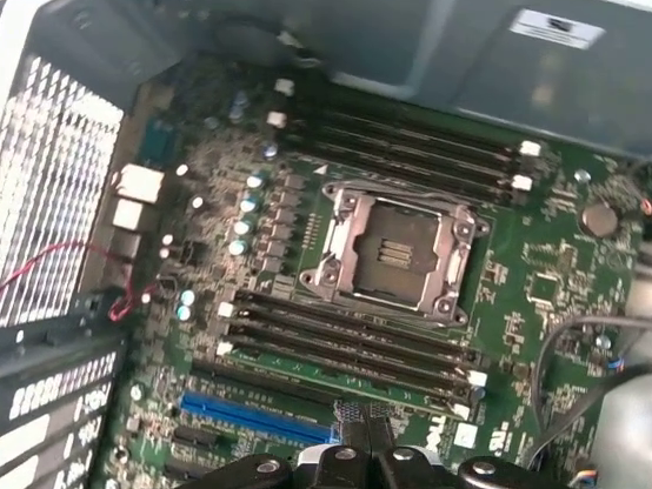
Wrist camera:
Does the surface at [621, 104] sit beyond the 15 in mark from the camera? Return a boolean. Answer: false
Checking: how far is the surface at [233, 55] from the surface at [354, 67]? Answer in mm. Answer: That's roughly 77 mm.
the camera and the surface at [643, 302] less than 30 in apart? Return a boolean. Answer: true
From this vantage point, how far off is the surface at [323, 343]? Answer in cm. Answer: 28.0 cm.
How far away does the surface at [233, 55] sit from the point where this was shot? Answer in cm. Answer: 28.2 cm.
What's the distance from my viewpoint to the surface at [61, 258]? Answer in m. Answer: Looks like 0.235 m.
